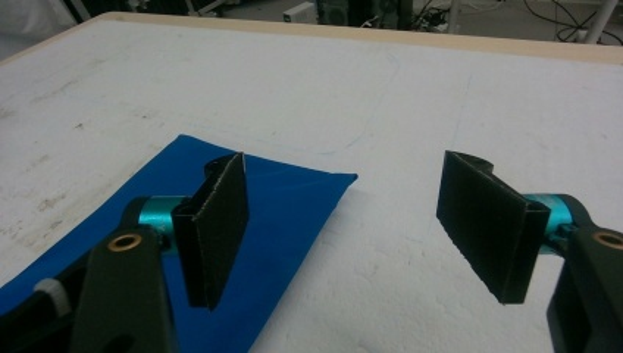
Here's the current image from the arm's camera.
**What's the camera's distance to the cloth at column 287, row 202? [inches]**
8.9 in

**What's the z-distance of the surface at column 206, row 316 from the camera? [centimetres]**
17.4 cm

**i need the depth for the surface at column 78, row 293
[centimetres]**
6.8 cm

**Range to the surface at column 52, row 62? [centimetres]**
49.0 cm

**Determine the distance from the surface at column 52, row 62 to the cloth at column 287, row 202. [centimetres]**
50.5 cm

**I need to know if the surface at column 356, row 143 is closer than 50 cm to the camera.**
yes

